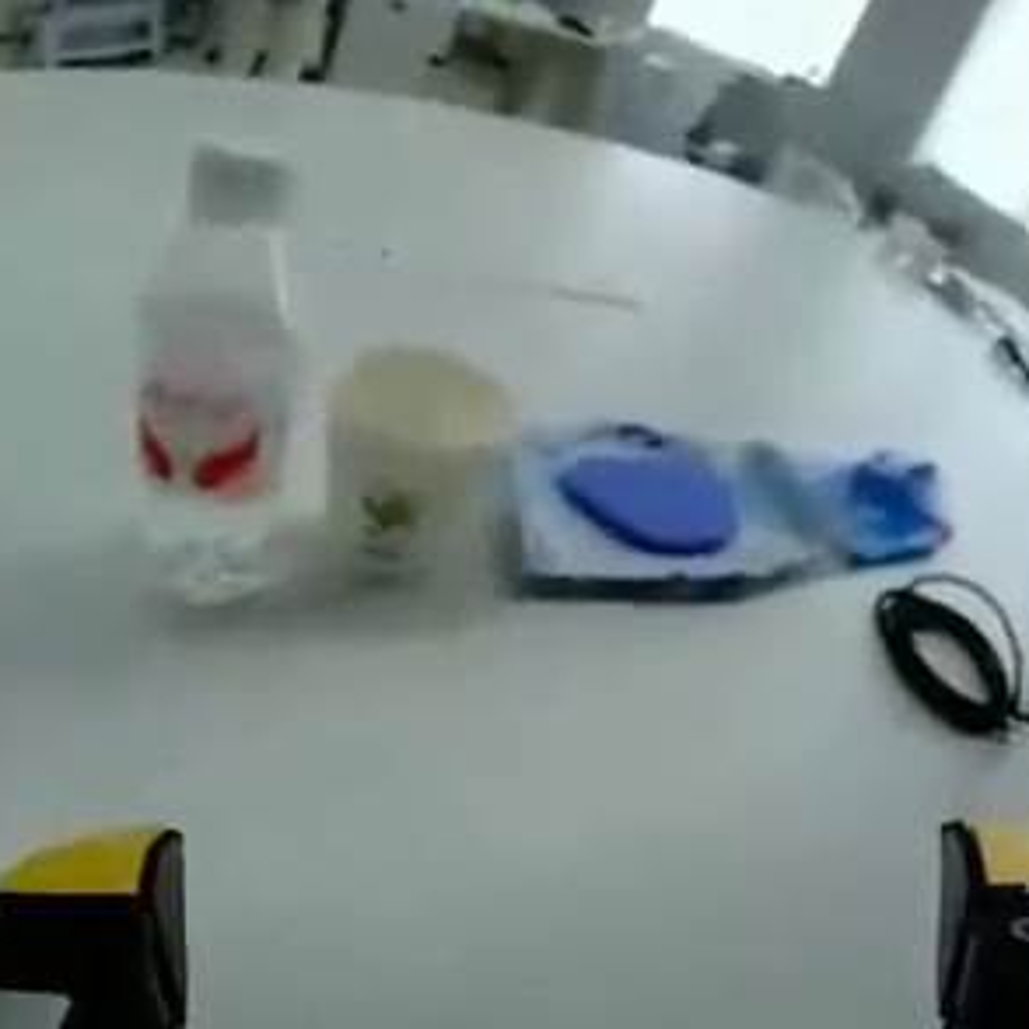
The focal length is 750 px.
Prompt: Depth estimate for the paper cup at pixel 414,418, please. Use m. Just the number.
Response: 0.278

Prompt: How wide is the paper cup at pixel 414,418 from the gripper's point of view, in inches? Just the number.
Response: 2.5

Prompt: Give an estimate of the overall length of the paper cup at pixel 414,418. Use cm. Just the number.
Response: 9.8

